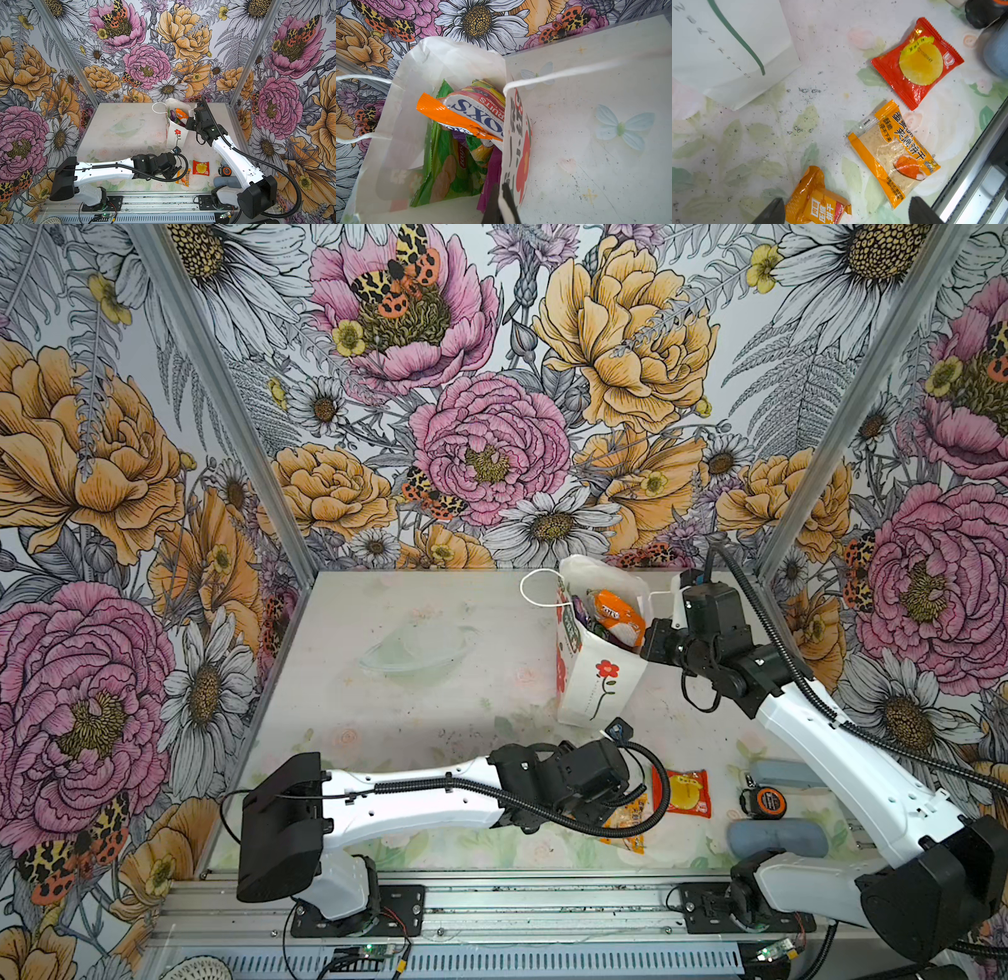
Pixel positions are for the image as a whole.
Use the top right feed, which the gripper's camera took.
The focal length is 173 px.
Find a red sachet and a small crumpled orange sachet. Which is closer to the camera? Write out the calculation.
Red sachet: at (918, 64), depth ≈ 23.5 cm
Small crumpled orange sachet: at (817, 205), depth ≈ 19.7 cm
Compare the depths: 19.7 < 23.5
Closer to the camera: small crumpled orange sachet
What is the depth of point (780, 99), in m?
0.243
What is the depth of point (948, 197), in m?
0.221
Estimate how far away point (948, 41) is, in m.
0.262
